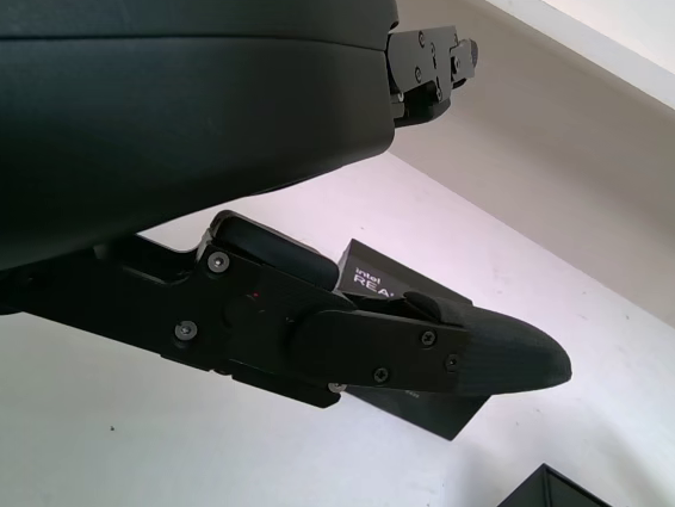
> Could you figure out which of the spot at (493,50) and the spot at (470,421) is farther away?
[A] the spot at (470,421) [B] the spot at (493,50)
B
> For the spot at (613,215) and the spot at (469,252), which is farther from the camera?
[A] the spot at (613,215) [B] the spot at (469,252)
A
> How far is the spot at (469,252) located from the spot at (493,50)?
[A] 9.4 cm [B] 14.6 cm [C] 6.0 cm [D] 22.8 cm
D
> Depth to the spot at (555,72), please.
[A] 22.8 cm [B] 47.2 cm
B
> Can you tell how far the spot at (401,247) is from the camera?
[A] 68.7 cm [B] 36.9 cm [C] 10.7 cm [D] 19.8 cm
B
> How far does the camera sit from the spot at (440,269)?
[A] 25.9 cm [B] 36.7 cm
B
